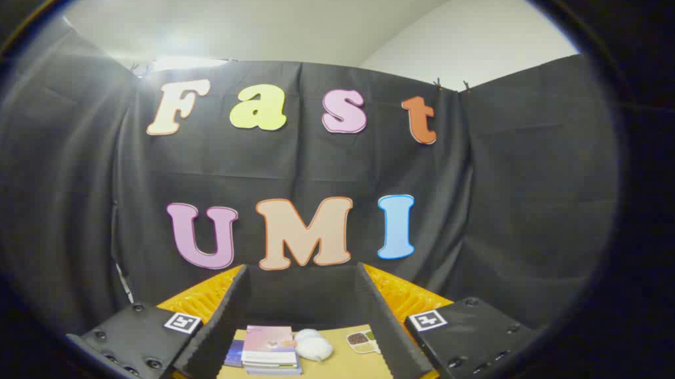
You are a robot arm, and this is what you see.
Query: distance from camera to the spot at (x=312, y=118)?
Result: Roughly 82.5 centimeters.
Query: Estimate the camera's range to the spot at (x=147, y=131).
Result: Roughly 64.0 centimeters from the viewpoint.
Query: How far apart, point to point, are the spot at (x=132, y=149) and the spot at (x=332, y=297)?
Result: I get 113.5 centimeters.
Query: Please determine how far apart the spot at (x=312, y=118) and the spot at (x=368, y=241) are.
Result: Straight line: 60.6 centimeters.
